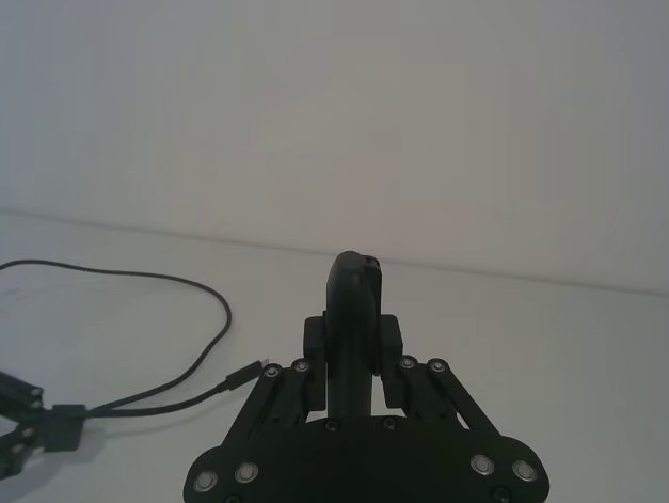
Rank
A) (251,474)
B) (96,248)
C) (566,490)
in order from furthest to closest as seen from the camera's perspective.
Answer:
1. (96,248)
2. (566,490)
3. (251,474)

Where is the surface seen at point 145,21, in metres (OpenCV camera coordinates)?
(-0.194, -0.236, 0.427)

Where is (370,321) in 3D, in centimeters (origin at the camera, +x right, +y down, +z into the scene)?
(1.3, 2.6, 15.5)

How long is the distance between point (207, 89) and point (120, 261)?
21.4cm

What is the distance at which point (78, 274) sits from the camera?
0.442 meters

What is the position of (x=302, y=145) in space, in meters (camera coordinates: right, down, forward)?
(-0.035, -0.118, 0.468)

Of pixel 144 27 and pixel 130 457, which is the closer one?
pixel 130 457

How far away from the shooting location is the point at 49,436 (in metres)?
0.270

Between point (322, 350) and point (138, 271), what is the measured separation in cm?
35.5

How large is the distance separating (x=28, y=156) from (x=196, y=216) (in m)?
0.222

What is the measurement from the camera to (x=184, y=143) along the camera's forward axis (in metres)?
0.486

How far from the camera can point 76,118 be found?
1.600 feet

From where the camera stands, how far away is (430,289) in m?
0.454

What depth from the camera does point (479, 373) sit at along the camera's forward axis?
13.96 inches

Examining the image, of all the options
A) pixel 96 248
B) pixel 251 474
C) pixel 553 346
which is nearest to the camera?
pixel 251 474

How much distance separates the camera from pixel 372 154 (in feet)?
1.515

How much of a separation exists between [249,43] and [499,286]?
370 millimetres

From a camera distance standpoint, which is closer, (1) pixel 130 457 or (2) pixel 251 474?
(2) pixel 251 474

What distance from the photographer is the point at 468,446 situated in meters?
0.104

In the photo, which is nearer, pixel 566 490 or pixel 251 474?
pixel 251 474

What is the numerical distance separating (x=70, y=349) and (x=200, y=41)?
32.1 centimetres

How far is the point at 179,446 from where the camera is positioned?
0.936ft

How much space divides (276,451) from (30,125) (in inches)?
22.30
